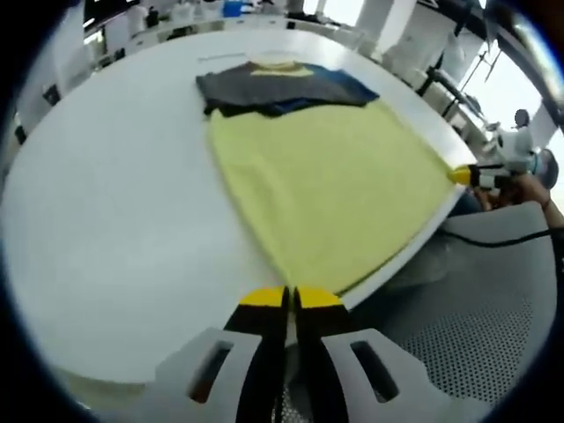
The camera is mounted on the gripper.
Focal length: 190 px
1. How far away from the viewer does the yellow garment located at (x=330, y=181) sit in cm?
In this image, the depth of the yellow garment located at (x=330, y=181) is roughly 18.8 centimetres.
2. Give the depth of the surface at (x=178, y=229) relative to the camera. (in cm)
The picture puts the surface at (x=178, y=229) at a depth of 14.2 centimetres.
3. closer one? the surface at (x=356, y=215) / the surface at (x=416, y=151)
Of the surface at (x=356, y=215) and the surface at (x=416, y=151), the camera is closer to the surface at (x=356, y=215).
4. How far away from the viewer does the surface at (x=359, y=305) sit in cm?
The range from the camera to the surface at (x=359, y=305) is 13.4 centimetres.
